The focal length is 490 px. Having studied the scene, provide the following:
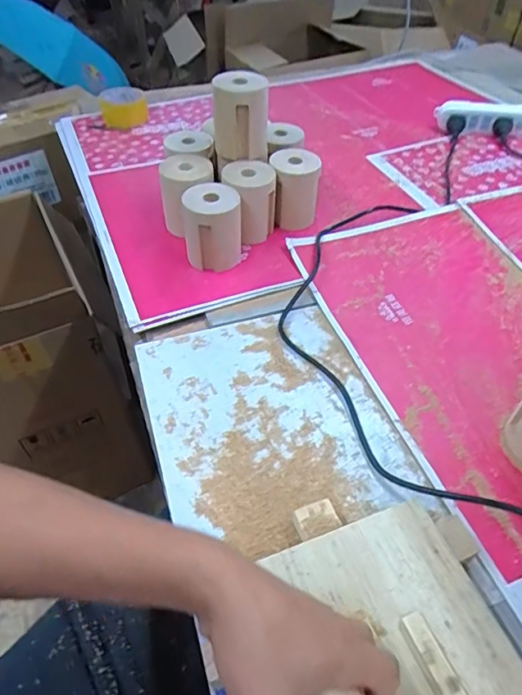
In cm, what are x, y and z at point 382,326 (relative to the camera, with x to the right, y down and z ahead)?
(16.3, -2.8, 65.5)

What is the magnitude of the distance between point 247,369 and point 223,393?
4.7cm

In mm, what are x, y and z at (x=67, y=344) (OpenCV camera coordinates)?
(-336, -5, 855)

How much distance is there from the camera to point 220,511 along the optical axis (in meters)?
0.480

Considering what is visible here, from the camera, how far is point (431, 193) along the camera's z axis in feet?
2.802

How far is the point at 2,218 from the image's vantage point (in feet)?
3.639

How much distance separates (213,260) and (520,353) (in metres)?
0.430

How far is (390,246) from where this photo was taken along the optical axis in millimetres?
757

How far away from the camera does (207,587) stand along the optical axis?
279 millimetres

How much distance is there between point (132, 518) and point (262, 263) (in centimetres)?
49.8

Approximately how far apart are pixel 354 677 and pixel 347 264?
552mm

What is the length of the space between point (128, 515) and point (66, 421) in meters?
0.739

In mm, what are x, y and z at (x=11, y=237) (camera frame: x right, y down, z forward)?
(-583, -258, 1152)

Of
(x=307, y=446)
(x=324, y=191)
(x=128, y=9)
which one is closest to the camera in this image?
(x=307, y=446)

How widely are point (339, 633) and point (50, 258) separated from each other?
113.8 centimetres

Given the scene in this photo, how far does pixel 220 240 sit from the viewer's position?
0.676m

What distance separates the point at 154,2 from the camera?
2287 mm

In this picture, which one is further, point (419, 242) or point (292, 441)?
point (419, 242)

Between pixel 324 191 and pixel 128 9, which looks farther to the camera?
pixel 128 9

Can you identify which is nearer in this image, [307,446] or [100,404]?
[307,446]

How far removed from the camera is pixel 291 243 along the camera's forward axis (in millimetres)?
749

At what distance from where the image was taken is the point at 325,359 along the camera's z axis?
617 millimetres

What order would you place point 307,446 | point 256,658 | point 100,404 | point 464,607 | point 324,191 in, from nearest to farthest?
point 256,658, point 464,607, point 307,446, point 324,191, point 100,404
